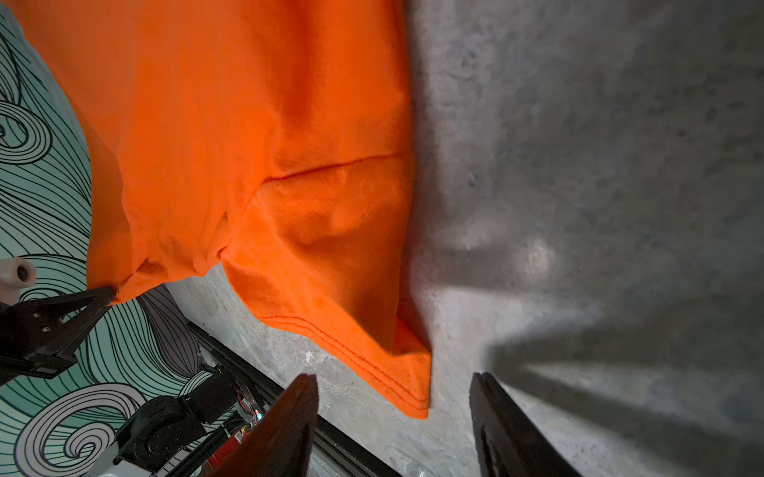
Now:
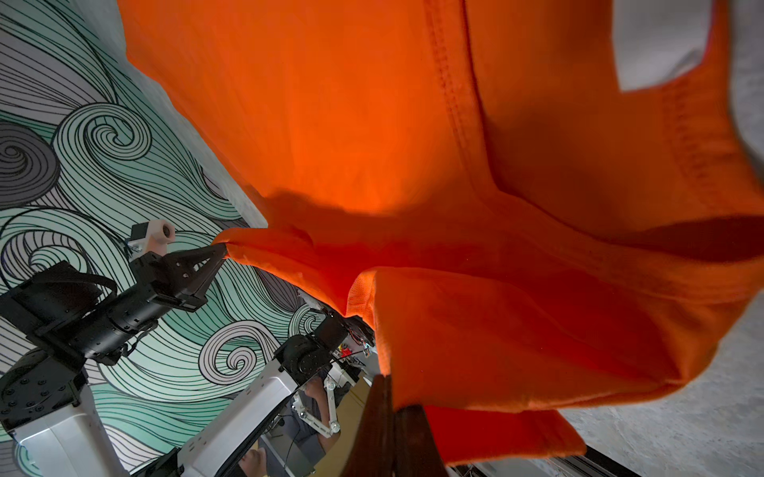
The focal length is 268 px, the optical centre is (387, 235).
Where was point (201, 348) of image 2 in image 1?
[28, 421]
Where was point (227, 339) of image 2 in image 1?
[75, 409]
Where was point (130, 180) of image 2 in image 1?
[1, 185]
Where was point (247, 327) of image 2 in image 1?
[113, 393]
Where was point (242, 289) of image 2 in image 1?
[121, 339]
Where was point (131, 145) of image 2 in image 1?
[21, 148]
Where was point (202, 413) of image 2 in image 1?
out of view
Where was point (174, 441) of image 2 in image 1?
out of view
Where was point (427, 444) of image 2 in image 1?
on the gripper
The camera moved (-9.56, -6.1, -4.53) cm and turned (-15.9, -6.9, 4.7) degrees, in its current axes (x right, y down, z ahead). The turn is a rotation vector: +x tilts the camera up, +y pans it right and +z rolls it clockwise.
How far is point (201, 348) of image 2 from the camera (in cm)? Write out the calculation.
In image 1: (28, 421)
Lens distortion: small, but non-square pixels can throw off triangulation
Depth by eye ≈ 70.1 cm
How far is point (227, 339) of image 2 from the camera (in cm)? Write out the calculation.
In image 1: (75, 409)
Lens distortion: small, but non-square pixels can throw off triangulation
Depth by eye ≈ 73.9 cm
